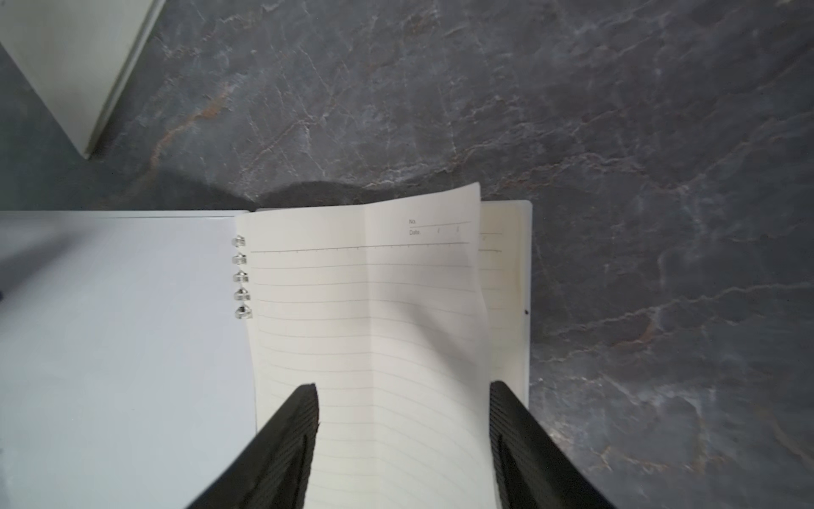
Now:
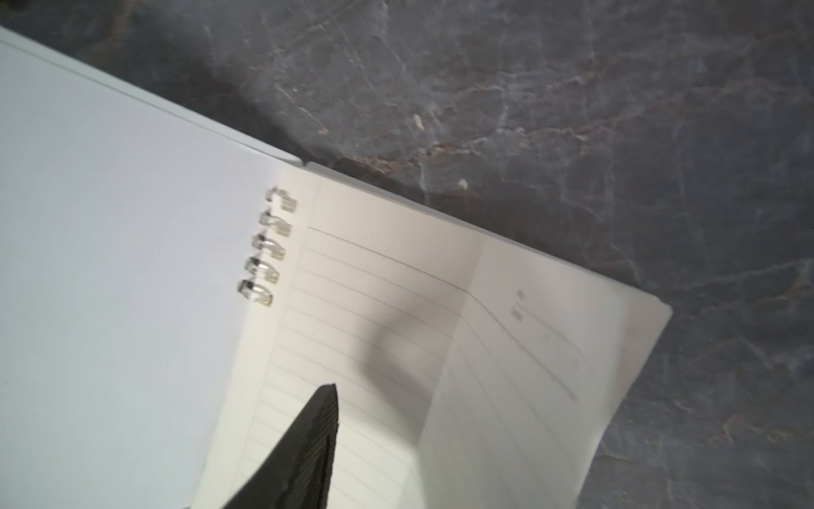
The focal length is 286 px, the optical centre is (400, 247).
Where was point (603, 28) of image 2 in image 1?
[459, 127]
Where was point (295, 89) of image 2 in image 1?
[257, 195]
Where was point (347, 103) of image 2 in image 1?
[289, 202]
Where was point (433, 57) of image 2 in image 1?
[342, 163]
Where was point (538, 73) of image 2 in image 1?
[415, 167]
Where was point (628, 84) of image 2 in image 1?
[482, 169]
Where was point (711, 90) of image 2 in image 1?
[548, 168]
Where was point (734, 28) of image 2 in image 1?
[560, 116]
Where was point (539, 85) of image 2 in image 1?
[416, 176]
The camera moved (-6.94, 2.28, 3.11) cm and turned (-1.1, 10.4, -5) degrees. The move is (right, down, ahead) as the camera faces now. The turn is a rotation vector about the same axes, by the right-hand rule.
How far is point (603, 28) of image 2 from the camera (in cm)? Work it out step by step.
Same point in image 1: (459, 127)
Lens distortion: small, but non-square pixels can throw off triangulation
Depth ≈ 10.8 cm
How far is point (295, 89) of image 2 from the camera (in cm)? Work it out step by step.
Same point in image 1: (257, 195)
Lens distortion: small, but non-square pixels can throw off triangulation
Depth ≈ 12.6 cm
